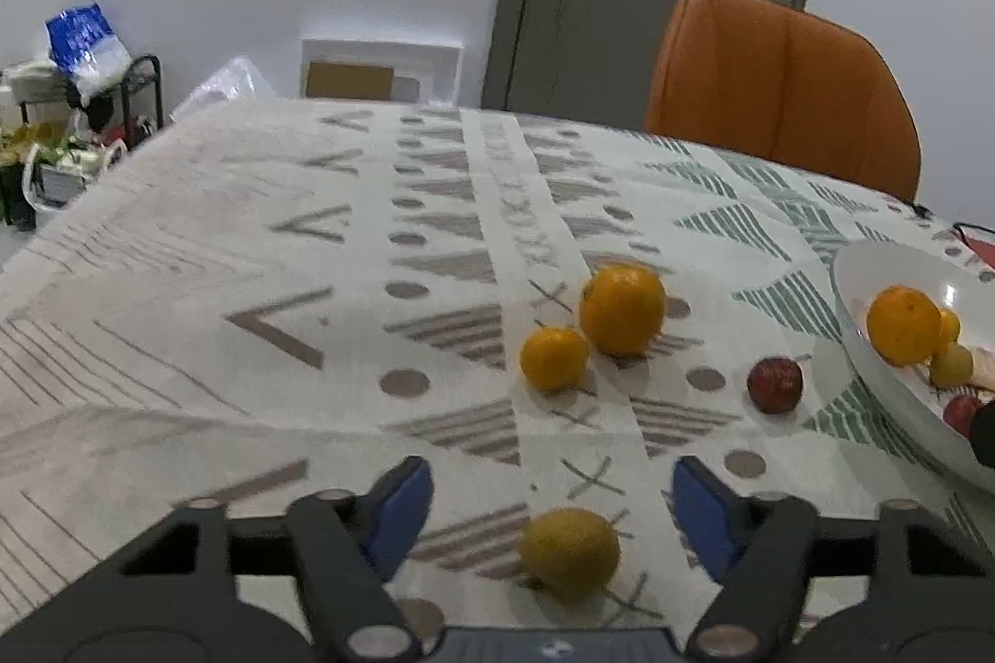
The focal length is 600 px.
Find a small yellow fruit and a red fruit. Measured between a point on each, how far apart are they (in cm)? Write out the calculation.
Small yellow fruit: pixel (553, 353), depth ≈ 22.0 cm
Red fruit: pixel (775, 383), depth ≈ 23.5 cm
Difference in the image plane ≈ 9.3 cm
Depth difference = 23.5 - 22.0 = 1.5 cm
Total distance = sqrt(difference in the image plane^2 + depth difference^2) = sqrt(9.3^2 + 1.5^2) = 9.4 cm
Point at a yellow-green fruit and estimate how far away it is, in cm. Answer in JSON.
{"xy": [570, 548], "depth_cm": 15.2}
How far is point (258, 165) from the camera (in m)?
0.333
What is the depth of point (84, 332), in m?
0.188
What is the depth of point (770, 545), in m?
0.081
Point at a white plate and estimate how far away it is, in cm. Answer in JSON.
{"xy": [868, 267], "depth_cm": 31.0}
